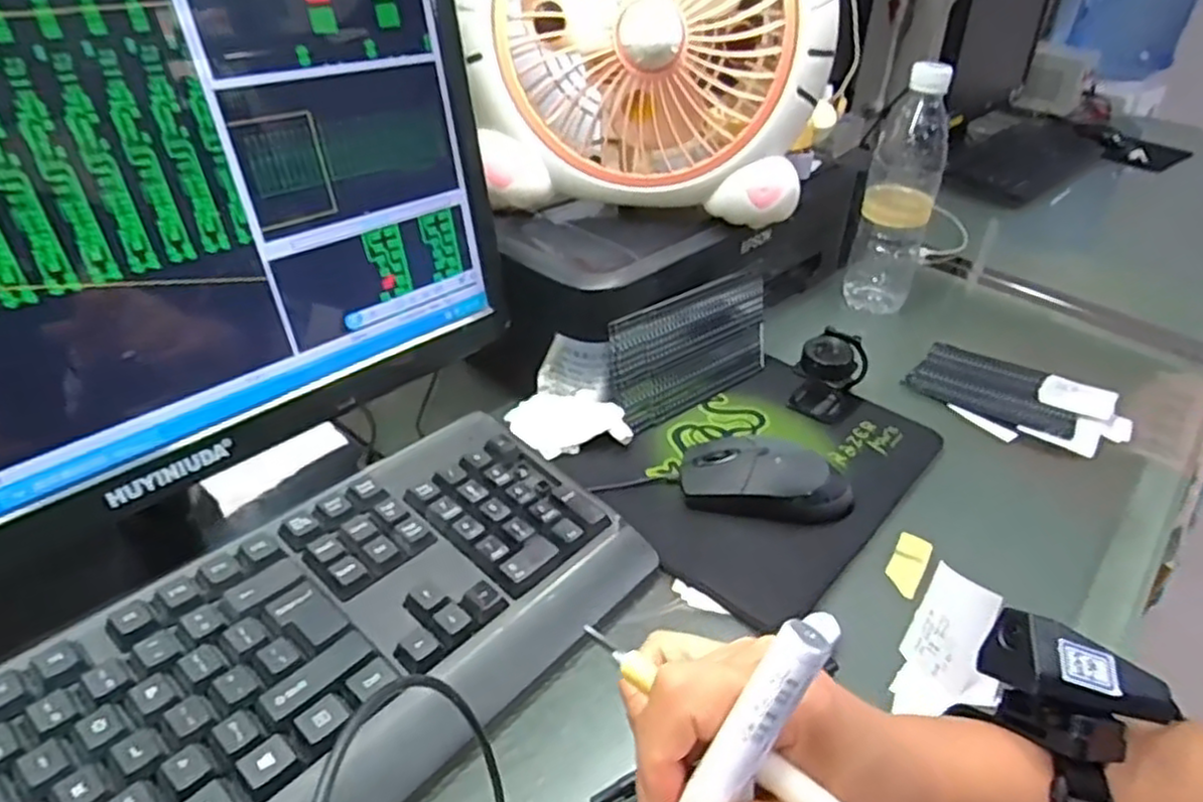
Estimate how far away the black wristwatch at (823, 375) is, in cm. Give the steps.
Edge pixels: (844, 332), (817, 421)
Real span ≈ 7.4 cm
Span in the image = √((844 - 817)² + (421 - 332)²) = 93 px
Focal length ≈ 720 px
Distance = focal length · real span / span in the image = 720 · 7.4 / 93 = 57.3 cm
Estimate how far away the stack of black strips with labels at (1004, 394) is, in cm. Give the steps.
Edge pixels: (906, 375), (1130, 439)
Real span ≈ 19.7 cm
Span in the image = √((1130 - 906)² + (439 - 375)²) = 233 px
Distance = focal length · real span / span in the image = 720 · 19.7 / 233 = 60.9 cm
